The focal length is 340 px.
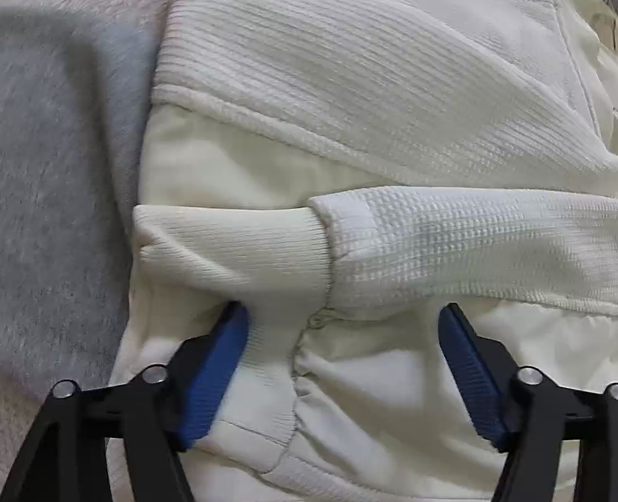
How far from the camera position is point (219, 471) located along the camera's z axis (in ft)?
0.330

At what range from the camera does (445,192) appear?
10.6 centimetres

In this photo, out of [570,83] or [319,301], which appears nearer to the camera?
[319,301]

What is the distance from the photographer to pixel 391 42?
0.108 metres

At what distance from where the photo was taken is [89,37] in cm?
10.7

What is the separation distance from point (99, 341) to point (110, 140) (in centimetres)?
7.5

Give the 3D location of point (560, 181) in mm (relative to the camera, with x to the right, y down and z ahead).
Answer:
(112, -29, 118)

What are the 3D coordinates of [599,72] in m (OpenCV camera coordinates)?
(0.185, -0.111, 0.132)

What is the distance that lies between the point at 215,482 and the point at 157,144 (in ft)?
0.399

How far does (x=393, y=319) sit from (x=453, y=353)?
0.091 ft

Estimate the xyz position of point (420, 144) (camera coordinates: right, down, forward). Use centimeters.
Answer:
(4.0, -3.9, 11.4)

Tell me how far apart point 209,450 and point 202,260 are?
6.6cm

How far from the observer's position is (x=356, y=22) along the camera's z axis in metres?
0.108

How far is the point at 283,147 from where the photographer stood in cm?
10.9

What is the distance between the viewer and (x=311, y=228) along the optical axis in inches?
3.86

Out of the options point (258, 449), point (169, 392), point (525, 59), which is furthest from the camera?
point (525, 59)

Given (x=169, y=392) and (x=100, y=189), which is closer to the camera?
(x=169, y=392)

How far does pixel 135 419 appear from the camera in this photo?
6.0cm

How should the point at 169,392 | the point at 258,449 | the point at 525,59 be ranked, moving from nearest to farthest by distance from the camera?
the point at 169,392, the point at 258,449, the point at 525,59

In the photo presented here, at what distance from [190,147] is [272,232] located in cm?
4.2

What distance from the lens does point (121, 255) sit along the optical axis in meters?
0.112

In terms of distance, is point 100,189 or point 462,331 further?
point 100,189

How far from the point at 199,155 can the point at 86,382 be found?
0.331 feet
